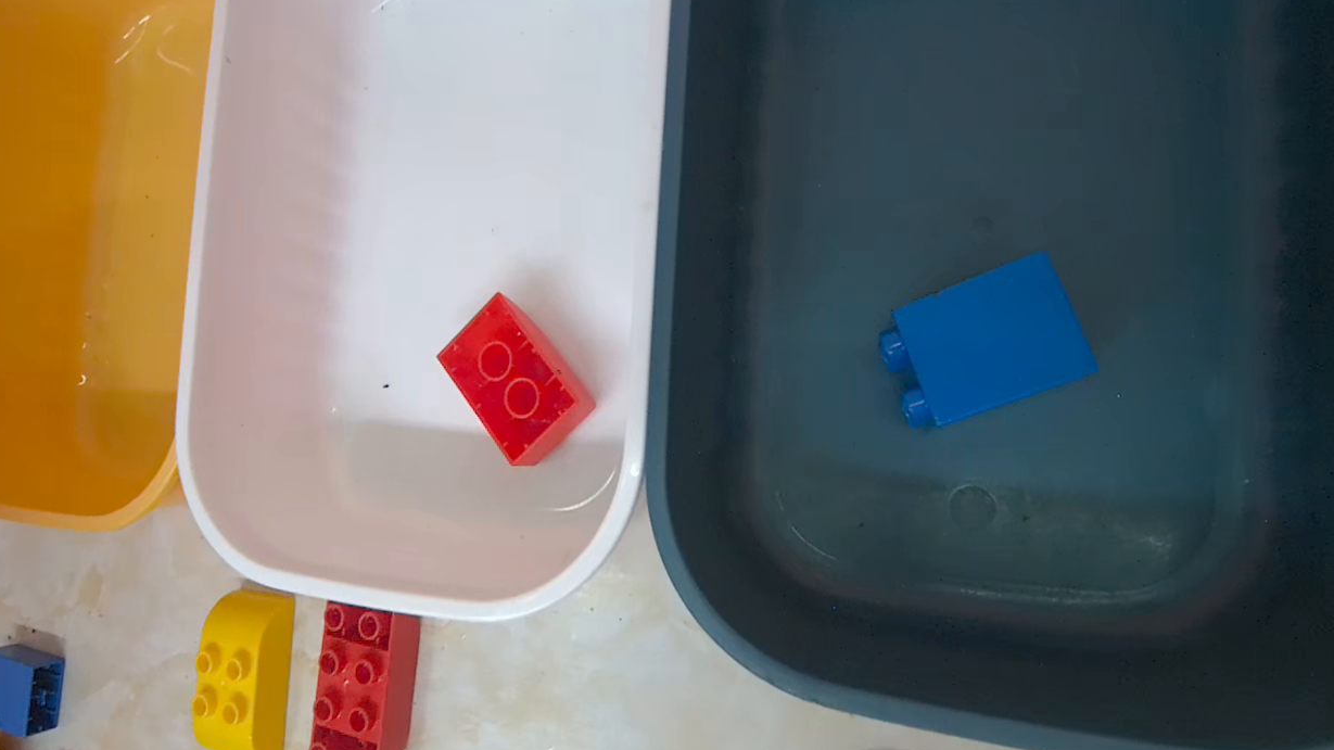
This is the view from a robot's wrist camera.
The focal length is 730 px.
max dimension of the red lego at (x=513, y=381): 5 cm
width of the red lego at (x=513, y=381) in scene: 4 cm
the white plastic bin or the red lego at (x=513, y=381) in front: the red lego
